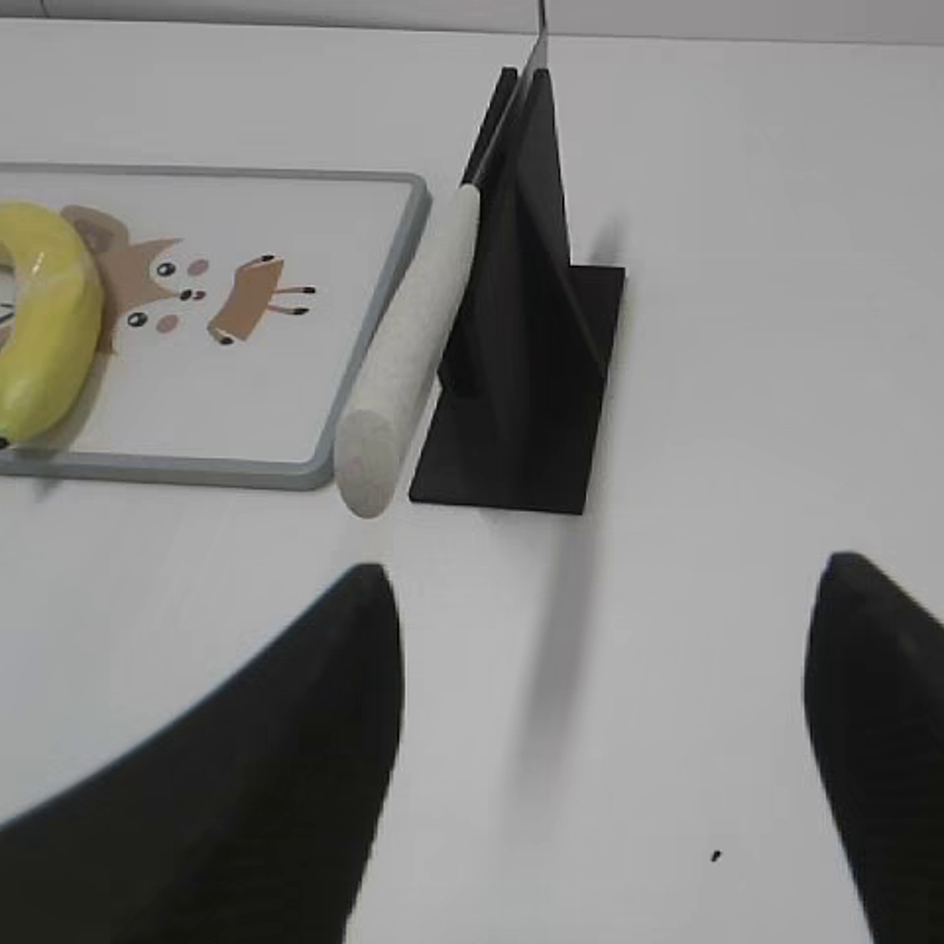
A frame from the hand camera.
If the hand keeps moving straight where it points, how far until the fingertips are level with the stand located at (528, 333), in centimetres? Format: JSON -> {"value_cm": 29.5}
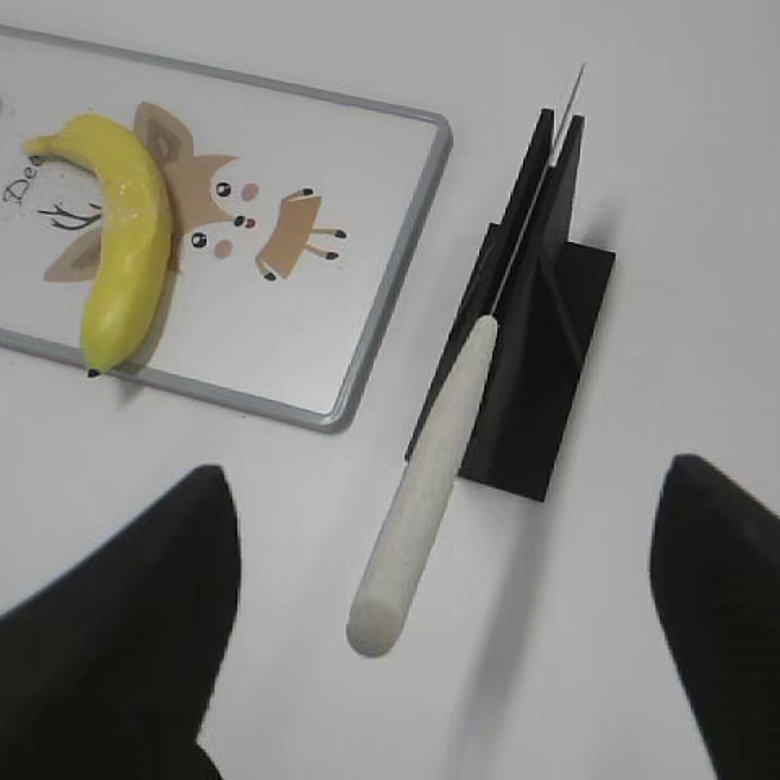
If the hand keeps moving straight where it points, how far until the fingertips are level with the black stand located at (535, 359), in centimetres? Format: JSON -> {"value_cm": 29.2}
